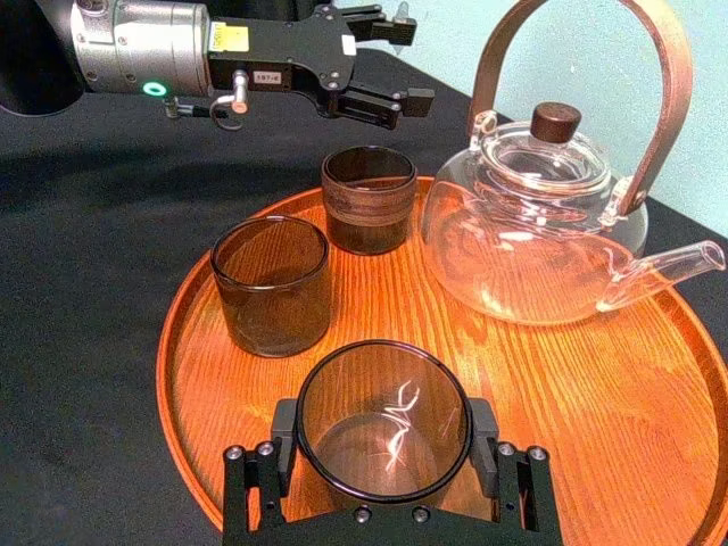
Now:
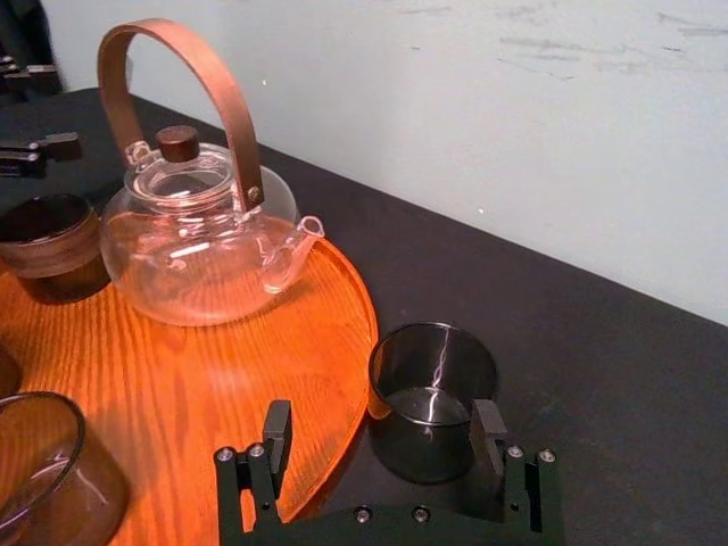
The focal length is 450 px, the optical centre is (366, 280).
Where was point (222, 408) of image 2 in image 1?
[535, 423]
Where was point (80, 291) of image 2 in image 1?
[375, 245]
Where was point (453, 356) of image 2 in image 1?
out of view
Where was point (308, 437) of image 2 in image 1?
[645, 498]
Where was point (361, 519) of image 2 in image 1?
on the gripper
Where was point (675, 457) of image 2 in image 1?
out of view
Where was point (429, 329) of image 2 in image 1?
out of view
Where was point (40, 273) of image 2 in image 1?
[357, 221]
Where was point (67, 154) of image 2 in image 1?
[419, 110]
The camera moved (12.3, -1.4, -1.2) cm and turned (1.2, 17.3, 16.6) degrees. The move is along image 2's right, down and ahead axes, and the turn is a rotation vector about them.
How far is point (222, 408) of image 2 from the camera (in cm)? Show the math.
Same point in image 1: (535, 423)
Lens distortion: small
With the camera's turn undone = (535, 423) rotated by (-1.2, -17.3, -16.6) degrees = (426, 390)
Shift in x = 426 - 222 = 204 px
Pixels from centre = 426 - 366 = 60 px
Depth = (focal length · move right - pixels from centre · move ahead) / shift = (450 · 12.3 - 60 · (-1.2)) / 204 = (5535 - (-72)) / 204 = 5607 / 204 = 27.5 cm
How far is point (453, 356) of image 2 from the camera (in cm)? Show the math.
Same point in image 1: out of view, so can't triangulate
Estimated depth ≈ 25.7 cm
